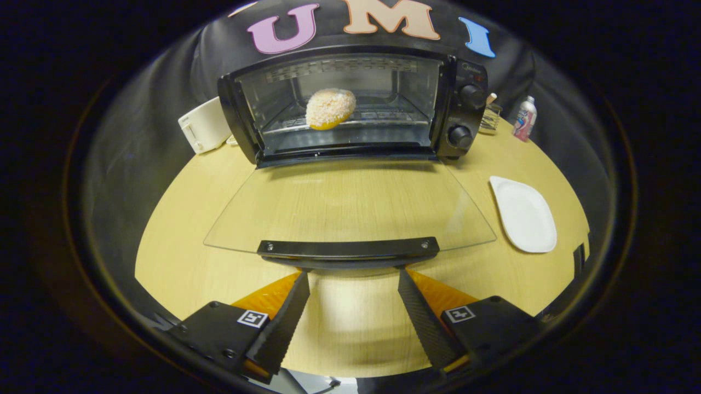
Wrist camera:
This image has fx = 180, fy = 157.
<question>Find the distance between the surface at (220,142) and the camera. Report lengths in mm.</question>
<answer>363 mm</answer>
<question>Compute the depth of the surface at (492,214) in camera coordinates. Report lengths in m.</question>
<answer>0.19 m</answer>
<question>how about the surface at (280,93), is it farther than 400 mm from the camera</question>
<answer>No</answer>
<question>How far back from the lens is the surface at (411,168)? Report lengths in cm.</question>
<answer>25 cm</answer>
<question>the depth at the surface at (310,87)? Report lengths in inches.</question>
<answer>12 in</answer>
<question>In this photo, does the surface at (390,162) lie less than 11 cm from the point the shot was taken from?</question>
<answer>No</answer>
